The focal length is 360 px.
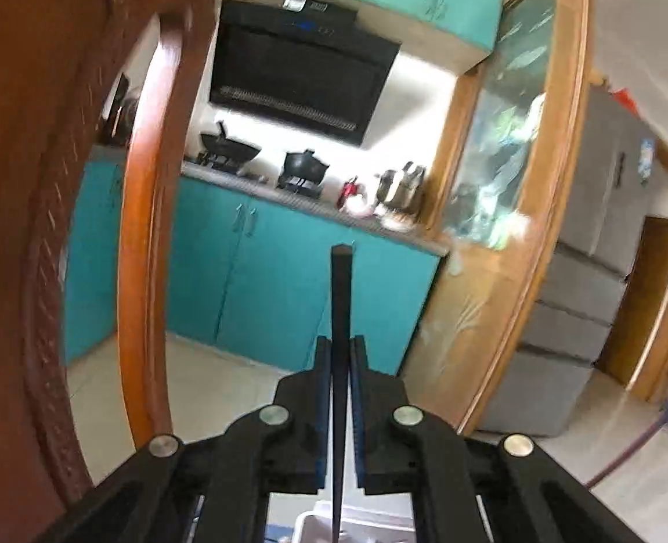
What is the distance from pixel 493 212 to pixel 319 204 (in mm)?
684

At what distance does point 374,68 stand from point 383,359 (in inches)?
53.74

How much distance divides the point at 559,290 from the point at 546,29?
112.2cm

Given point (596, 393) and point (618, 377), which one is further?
point (618, 377)

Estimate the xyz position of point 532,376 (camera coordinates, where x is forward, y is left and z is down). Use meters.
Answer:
(1.454, -0.937, 0.503)

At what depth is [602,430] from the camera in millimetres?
1796

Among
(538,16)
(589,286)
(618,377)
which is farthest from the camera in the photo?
(618,377)

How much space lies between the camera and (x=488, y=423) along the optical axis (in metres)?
1.511

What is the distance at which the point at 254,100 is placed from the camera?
167.9 cm

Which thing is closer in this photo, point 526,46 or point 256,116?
point 526,46

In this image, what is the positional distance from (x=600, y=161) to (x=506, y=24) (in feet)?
2.687

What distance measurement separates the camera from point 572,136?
31.12 inches

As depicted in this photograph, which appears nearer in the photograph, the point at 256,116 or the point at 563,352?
the point at 563,352

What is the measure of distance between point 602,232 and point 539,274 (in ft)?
2.761

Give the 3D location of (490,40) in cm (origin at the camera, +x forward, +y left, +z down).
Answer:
(136.1, -76.8, -112.7)

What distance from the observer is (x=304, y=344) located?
60.89 inches

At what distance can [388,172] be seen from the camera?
1.797 m

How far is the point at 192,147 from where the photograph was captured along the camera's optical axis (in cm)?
168.1

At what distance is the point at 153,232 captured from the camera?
226 millimetres

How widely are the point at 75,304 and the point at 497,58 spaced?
81.24 inches

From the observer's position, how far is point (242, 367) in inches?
60.03

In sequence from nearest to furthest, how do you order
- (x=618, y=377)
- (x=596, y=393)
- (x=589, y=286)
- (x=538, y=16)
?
1. (x=538, y=16)
2. (x=589, y=286)
3. (x=596, y=393)
4. (x=618, y=377)

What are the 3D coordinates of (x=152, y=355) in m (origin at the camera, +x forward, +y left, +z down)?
(0.244, 0.139, 0.066)
